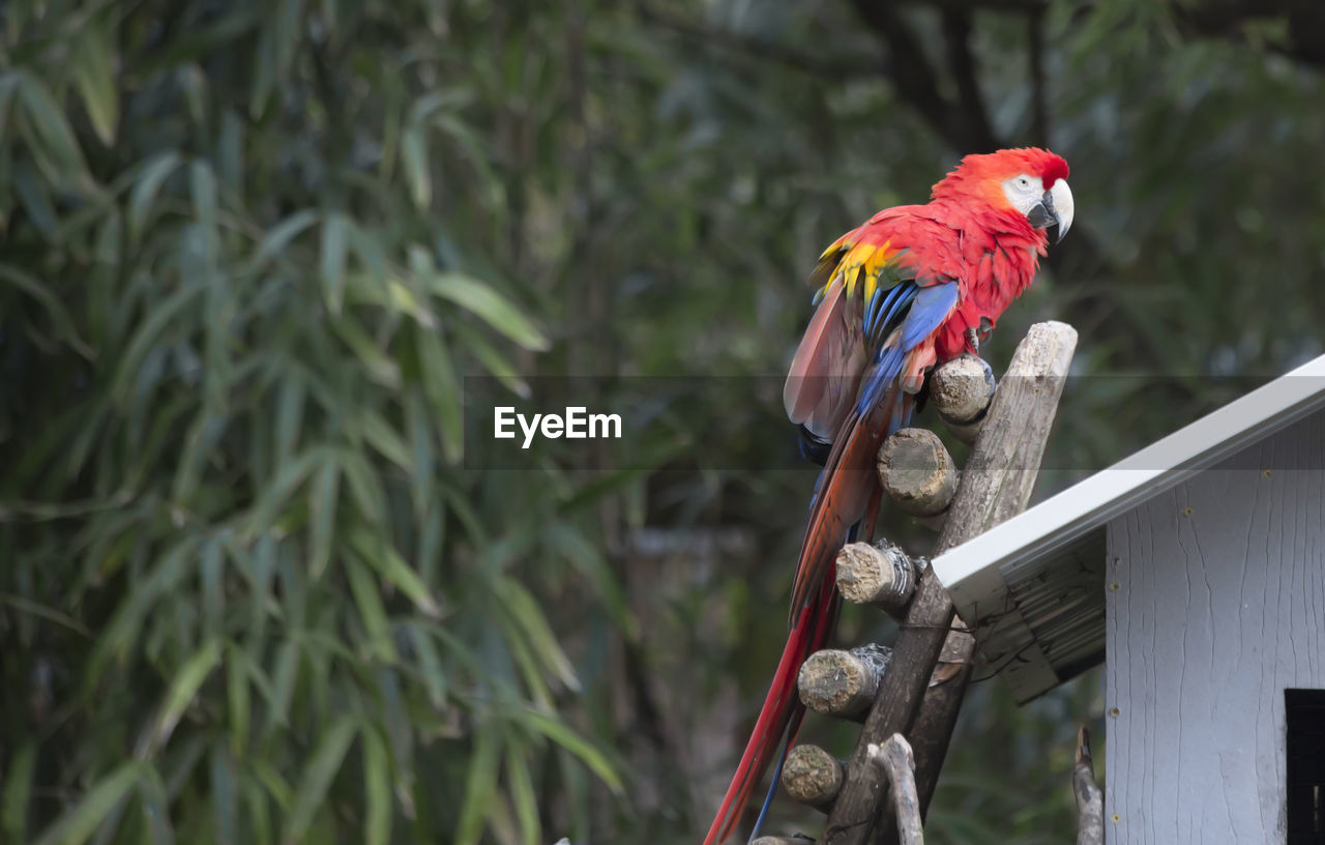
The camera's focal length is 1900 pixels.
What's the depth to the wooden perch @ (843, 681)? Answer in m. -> Somewhere near 1.716 meters.
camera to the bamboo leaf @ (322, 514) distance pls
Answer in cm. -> 237.0 centimeters from the camera.
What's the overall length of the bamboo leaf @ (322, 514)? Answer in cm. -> It comes to about 15.6 centimeters.
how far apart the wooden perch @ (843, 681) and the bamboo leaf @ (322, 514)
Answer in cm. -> That's roughly 88.7 centimeters.
